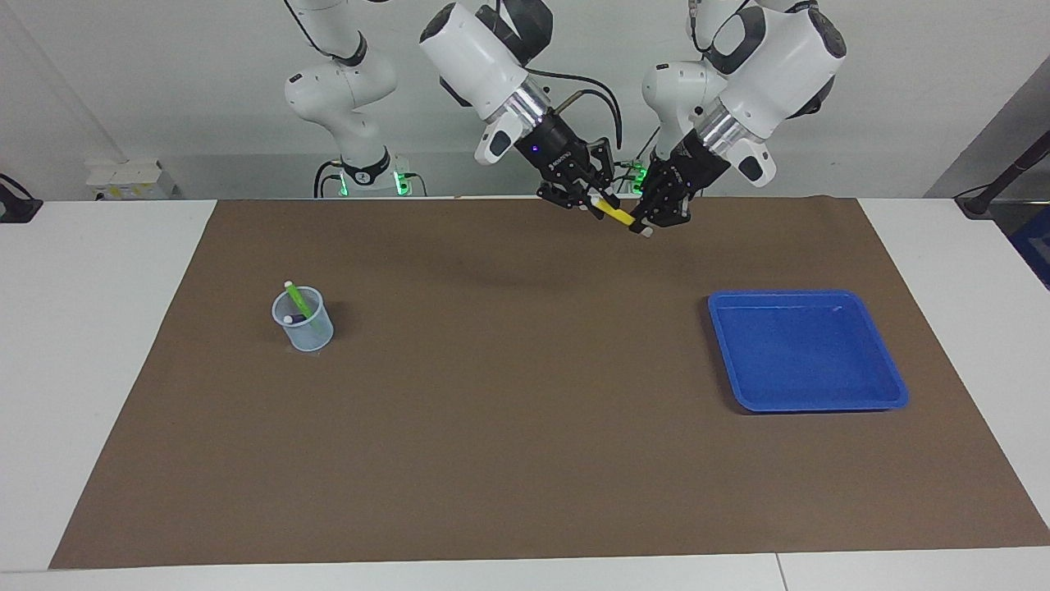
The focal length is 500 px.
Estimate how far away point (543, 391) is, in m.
0.948
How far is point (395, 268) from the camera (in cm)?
111.0
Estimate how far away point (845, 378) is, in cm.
97.3
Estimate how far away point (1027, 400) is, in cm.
96.2
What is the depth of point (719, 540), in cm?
79.7
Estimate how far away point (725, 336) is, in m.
1.000
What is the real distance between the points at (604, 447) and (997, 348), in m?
0.851
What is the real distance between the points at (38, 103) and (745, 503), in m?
2.344
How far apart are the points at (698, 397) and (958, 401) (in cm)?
49.6
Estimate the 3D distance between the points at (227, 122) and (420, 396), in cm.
140.9
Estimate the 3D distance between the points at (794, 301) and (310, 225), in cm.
109.1
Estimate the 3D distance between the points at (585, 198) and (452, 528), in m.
0.562
